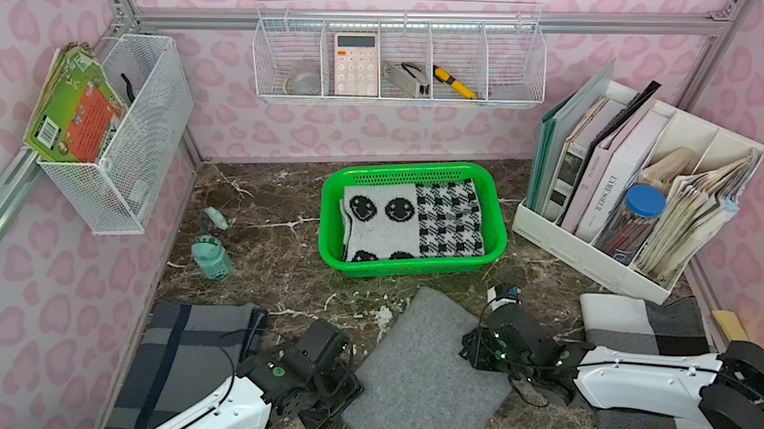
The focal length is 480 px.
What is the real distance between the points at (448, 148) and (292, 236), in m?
0.461
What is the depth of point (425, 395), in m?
0.820
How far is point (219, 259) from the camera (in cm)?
98.8
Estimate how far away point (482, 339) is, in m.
0.793
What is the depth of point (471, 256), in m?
0.974
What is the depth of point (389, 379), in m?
0.838
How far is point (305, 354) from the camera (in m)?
0.659
